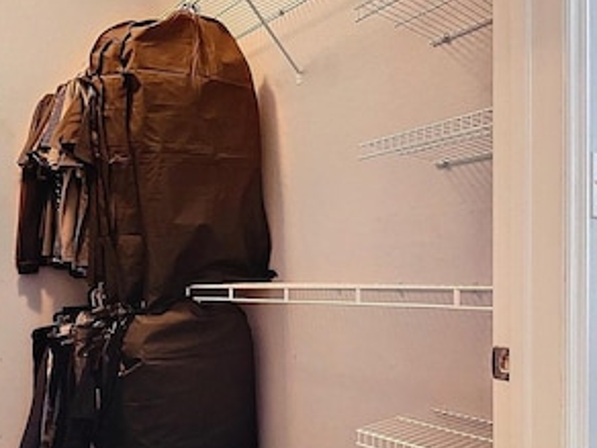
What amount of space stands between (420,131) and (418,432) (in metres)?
0.71

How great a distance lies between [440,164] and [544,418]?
2.54ft

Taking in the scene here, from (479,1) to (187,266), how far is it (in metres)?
1.12

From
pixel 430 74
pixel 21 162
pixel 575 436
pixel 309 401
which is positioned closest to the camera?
pixel 575 436

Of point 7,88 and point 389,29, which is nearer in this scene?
point 389,29

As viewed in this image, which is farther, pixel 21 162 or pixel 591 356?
pixel 21 162

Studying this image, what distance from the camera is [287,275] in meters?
1.93

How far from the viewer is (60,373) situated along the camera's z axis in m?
2.23

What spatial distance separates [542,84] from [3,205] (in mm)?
2259

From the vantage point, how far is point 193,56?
1.92m

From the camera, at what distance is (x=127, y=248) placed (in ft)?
5.99

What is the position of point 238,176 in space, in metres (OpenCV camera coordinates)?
(-0.17, -0.14, 1.93)

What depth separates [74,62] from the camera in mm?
2686

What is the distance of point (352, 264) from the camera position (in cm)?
167

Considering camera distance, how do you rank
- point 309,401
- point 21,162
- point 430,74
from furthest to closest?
point 21,162 → point 309,401 → point 430,74

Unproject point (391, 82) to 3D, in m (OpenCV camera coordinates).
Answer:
(0.27, -0.38, 1.58)

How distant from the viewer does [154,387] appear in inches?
67.3

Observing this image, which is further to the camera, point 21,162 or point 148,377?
point 21,162

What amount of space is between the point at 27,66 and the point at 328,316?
5.52 ft

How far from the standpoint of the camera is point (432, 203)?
4.71ft

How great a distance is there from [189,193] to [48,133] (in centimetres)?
79

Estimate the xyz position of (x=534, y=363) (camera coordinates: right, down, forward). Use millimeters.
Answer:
(350, 205, 781)

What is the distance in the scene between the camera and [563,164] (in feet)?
2.57
